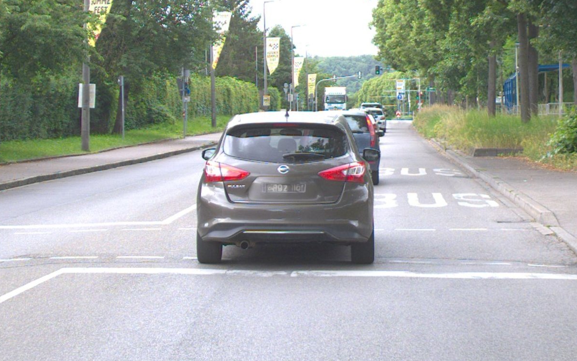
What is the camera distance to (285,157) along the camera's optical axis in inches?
611

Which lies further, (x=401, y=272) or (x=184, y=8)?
(x=184, y=8)

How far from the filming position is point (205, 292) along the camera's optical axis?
46.2 ft

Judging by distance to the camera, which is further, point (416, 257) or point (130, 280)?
point (416, 257)

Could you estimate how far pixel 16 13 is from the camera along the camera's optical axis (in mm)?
41409

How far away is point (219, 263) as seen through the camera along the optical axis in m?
16.0

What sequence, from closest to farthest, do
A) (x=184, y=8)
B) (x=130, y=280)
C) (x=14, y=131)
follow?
(x=130, y=280)
(x=14, y=131)
(x=184, y=8)

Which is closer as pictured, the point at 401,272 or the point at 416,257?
the point at 401,272

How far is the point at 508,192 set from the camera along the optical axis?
30088 millimetres

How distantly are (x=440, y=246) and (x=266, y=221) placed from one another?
4.00 m

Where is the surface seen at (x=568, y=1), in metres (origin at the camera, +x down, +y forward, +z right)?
(-4.03, 37.34, 6.36)

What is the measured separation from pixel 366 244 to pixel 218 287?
165cm

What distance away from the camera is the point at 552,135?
149ft

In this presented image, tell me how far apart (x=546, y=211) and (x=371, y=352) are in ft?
42.1

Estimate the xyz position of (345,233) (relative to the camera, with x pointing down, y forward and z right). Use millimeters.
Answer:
(491, 15414, 536)

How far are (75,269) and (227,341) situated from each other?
16.1ft

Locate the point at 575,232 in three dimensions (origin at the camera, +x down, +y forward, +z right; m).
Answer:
(0.63, 20.05, 3.50)

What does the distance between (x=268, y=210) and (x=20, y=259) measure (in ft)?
10.6

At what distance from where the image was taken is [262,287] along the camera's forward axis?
14.5 m

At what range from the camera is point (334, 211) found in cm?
1539

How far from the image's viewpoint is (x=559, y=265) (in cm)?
1705

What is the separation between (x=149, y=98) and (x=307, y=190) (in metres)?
65.0

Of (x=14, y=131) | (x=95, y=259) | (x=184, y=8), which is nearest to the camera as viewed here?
(x=95, y=259)
